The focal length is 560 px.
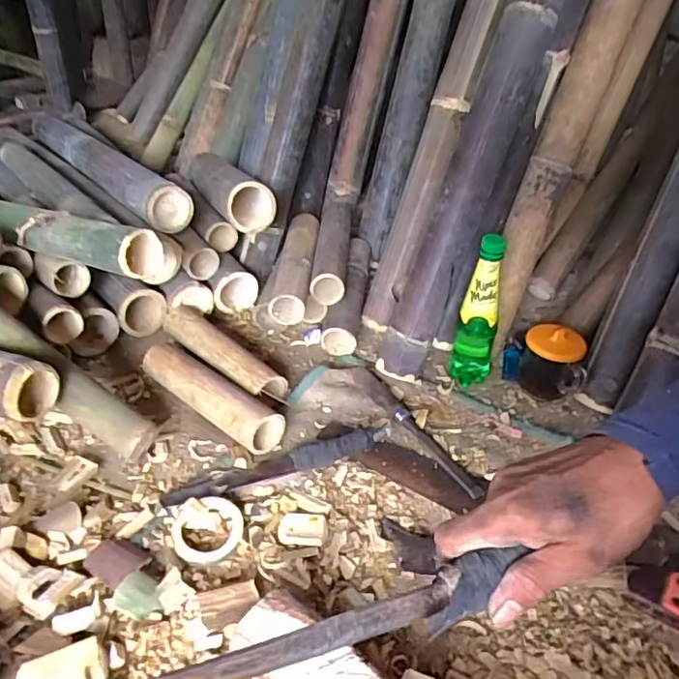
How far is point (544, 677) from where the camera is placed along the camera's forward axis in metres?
0.489

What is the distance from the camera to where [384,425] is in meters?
0.727

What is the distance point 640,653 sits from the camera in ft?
1.676

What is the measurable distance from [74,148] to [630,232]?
1047 mm

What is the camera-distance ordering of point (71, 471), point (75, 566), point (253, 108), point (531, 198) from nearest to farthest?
point (75, 566)
point (71, 471)
point (531, 198)
point (253, 108)

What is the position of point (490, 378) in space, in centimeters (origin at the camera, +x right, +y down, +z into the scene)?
(22.2, 5.7, 82.3)

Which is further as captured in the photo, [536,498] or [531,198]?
[531,198]

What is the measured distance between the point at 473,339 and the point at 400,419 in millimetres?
160

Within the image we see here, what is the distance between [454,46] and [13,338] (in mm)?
662

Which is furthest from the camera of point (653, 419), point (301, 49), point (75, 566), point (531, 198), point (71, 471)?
point (301, 49)

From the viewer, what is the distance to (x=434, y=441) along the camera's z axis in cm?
70.7

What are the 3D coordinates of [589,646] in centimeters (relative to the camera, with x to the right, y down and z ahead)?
(22.8, 28.0, 51.3)

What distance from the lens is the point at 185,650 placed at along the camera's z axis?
0.499 meters

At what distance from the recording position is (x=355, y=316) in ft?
2.878

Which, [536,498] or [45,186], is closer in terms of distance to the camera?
[536,498]

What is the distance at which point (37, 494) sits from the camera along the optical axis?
24.78 inches

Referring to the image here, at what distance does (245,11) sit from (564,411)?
1.077 meters

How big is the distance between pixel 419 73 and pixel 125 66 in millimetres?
1366

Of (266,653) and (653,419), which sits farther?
(653,419)

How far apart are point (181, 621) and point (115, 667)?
62 mm

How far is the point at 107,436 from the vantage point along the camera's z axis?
645 millimetres

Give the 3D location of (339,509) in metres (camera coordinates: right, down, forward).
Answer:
(0.001, 0.189, 0.625)

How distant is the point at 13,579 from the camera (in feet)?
1.736
